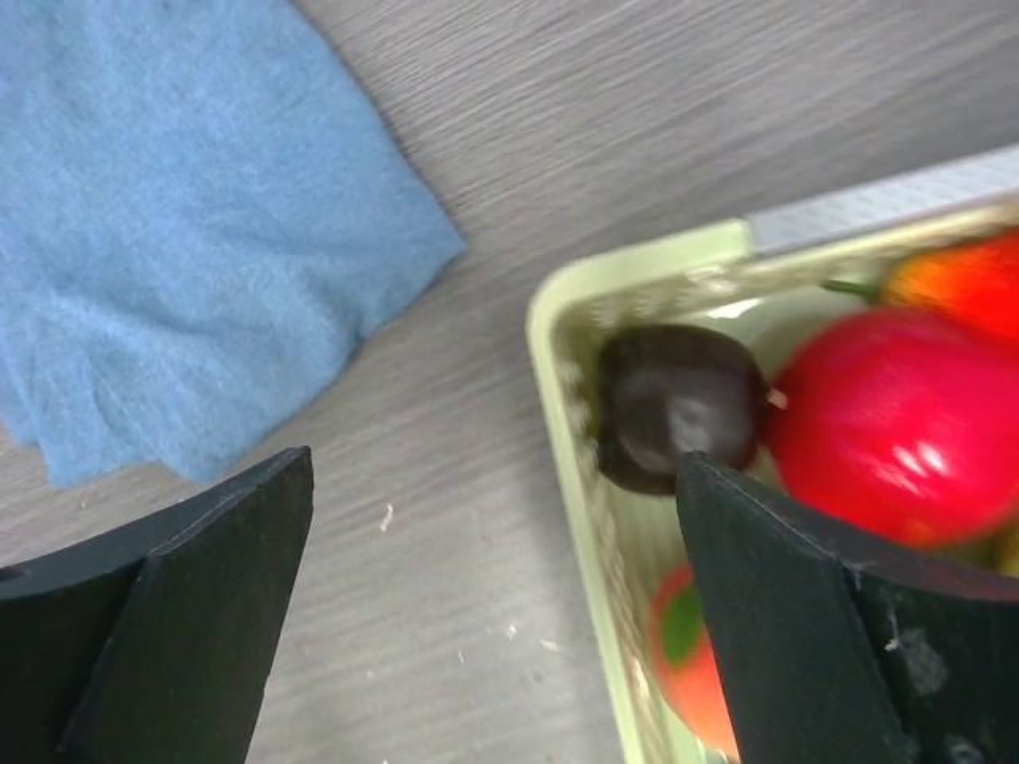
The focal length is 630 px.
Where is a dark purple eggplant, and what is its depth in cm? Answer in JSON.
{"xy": [677, 406], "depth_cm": 19.7}
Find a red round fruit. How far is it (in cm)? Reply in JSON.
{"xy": [900, 422], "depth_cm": 17.6}
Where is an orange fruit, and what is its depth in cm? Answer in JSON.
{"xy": [693, 653], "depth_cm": 19.2}
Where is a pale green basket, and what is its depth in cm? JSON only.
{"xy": [558, 319], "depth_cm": 18.1}
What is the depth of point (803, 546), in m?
0.09
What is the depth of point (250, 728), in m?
0.12
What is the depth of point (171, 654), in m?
0.09
